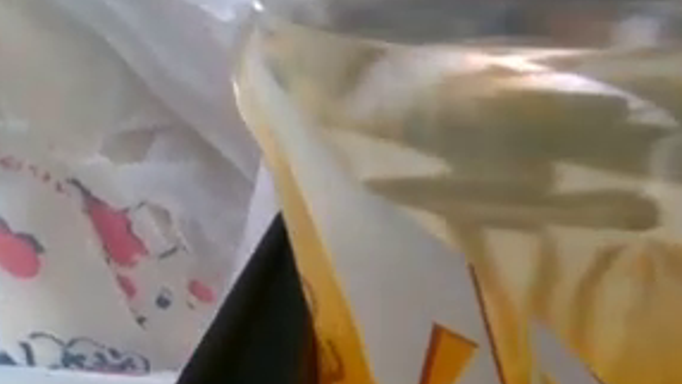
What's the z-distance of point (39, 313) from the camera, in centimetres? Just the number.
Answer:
33.5
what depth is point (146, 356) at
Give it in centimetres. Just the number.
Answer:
36.2
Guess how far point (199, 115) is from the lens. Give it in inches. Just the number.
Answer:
18.8
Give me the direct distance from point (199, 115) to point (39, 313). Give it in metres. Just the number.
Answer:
0.176
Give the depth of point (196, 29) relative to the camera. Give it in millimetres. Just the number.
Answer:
423
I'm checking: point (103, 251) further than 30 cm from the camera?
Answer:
yes
